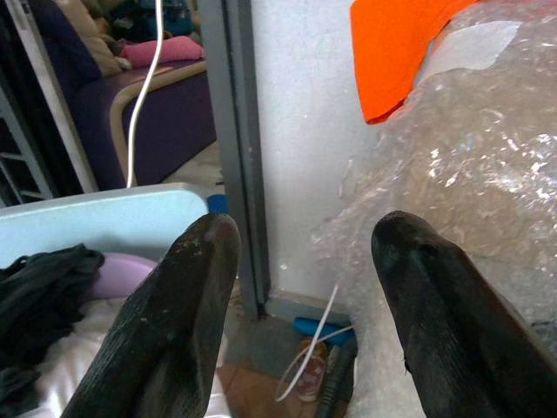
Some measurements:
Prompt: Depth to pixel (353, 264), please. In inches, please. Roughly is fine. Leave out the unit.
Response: 7

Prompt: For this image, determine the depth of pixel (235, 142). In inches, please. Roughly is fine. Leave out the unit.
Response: 29

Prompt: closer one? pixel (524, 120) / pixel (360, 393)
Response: pixel (524, 120)

